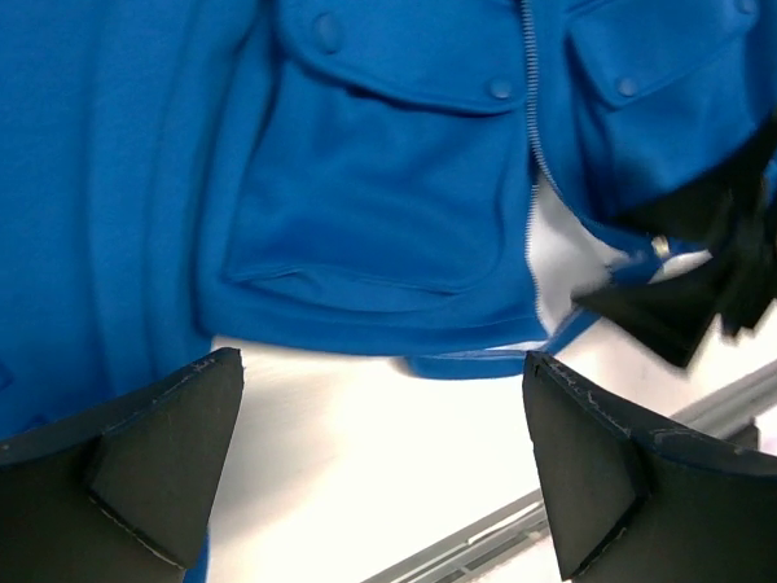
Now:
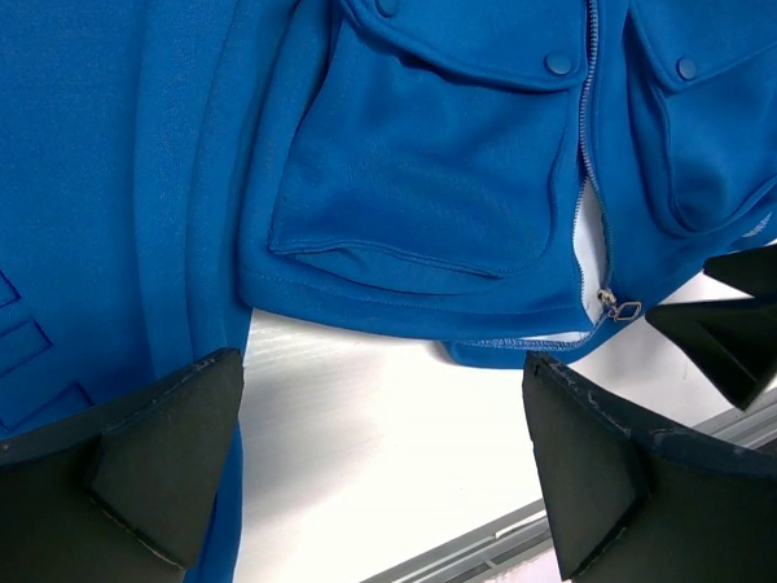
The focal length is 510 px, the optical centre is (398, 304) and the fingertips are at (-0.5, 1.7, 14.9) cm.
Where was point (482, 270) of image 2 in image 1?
[437, 287]
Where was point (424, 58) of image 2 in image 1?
[369, 89]
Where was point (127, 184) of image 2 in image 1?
[83, 221]
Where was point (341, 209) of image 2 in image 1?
[294, 235]
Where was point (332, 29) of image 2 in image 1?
[277, 68]
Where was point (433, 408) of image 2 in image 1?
[398, 421]
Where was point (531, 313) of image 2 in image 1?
[488, 325]
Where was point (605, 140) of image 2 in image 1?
[553, 157]
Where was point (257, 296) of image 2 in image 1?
[216, 321]
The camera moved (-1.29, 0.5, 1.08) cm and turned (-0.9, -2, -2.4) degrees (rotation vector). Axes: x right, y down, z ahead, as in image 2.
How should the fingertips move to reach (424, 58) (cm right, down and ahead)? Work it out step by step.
In image 1: (369, 89)
Lens distortion: small
With the camera's turn undone = (369, 89) rotated by (0.9, 2, 2.4) degrees = (396, 79)
Disparity in x = 396 - 424 = -28 px
Pixels from centre = 396 - 398 = -2 px
Depth = (focal length × move right - pixels from centre × move ahead) / disparity = (510 × (-1.29) - (-2) × 1.08) / (-28) = (-657.9 - (-2.16)) / (-28) = -655.74 / (-28) = 23.4 cm
Right of the camera = (x - centre x) × depth / focal length = (424 - 398) × 23.4 / 510 = 1.2 cm
Down from the camera = (y - centre y) × depth / focal length = (58 - 304) × 23.4 / 510 = -11.3 cm
Offset = (right, down, depth) - fingertips = (1.2, -11.3, 23.4) - (-0.5, 1.7, 14.9) = (1.7, -13.0, 8.5) cm
Would closing now pinch that exact spot? no
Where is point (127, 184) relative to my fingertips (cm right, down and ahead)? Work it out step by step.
In image 1: (83, 221)
Lens distortion: small
With the camera's turn undone = (83, 221) rotated by (0.9, 2, 2.4) degrees = (110, 202)
Disparity in y = 202 - 184 = 18 px
Pixels from centre = 202 - 304 = -102 px
Depth = (focal length × move down - pixels from centre × move ahead) / disparity = (510 × 0.5 - (-102) × 1.08) / 18 = (255 - (-110.16)) / 18 = 365.16 / 18 = 20.3 cm
Right of the camera = (x - centre x) × depth / focal length = (127 - 398) × 20.3 / 510 = -10.8 cm
Down from the camera = (y - centre y) × depth / focal length = (184 - 304) × 20.3 / 510 = -4.8 cm
Offset = (right, down, depth) - fingertips = (-10.8, -4.8, 20.3) - (-0.5, 1.7, 14.9) = (-10.3, -6.5, 5.4) cm
Would closing now pinch that exact spot? no
